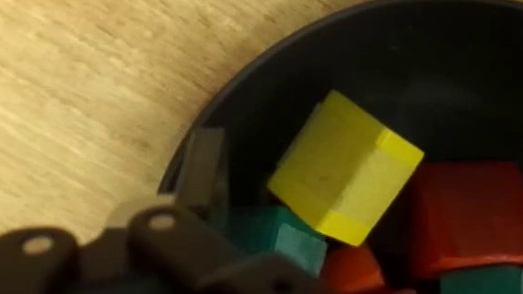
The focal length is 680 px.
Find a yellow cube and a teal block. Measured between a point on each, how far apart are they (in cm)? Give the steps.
Yellow cube: at (350, 162), depth ≈ 21.8 cm
Teal block: at (493, 282), depth ≈ 22.9 cm
Difference in the image plane ≈ 6.5 cm
Depth difference = 22.9 − 21.8 = 1.1 cm
Total distance = √(difference in the image plane² + depth difference²) = √(6.5² + 1.1²) = 6.6 cm
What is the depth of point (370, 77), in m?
0.248
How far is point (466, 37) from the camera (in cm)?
21.8
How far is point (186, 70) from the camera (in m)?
0.247
